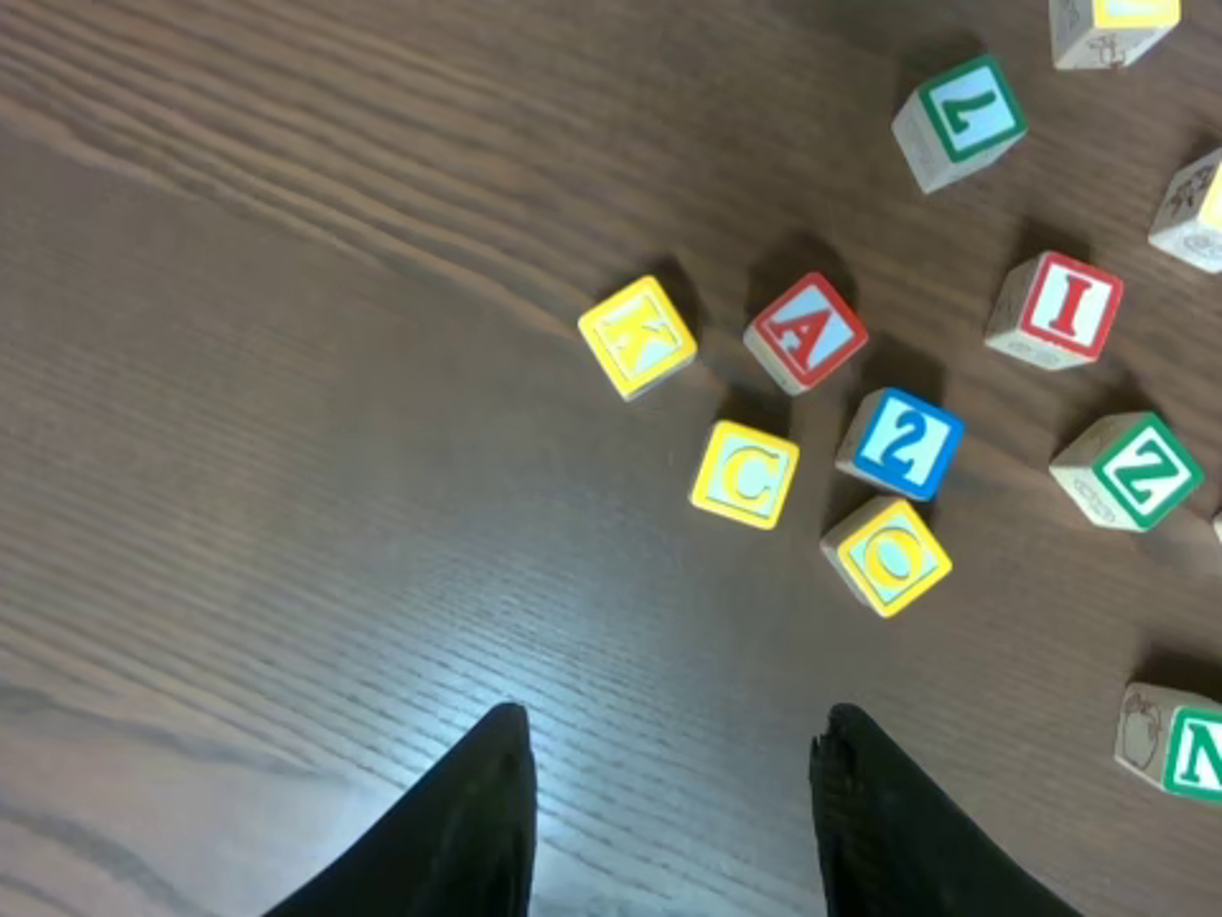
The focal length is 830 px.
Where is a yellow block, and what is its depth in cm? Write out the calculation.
Pixel: (637, 332)
Edges: (612, 296), (663, 378)
Apparent size = √((663 − 612)² + (378 − 296)²) = 97 px
Real size ≈ 3.2 cm
Depth = focal length × real size / apparent size = 830 × 3.2 / 97 = 27.4 cm
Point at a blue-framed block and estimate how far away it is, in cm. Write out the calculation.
Pixel: (884, 459)
Edges: (886, 488), (928, 404)
Apparent size = √((928 − 886)² + (488 − 404)²) = 94 px
Real size ≈ 3.1 cm
Depth = focal length × real size / apparent size = 830 × 3.1 / 94 = 27.4 cm
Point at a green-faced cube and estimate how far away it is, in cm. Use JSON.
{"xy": [958, 126], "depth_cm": 27.7}
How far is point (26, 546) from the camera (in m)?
0.300
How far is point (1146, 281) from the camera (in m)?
0.308
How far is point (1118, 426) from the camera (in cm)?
28.8
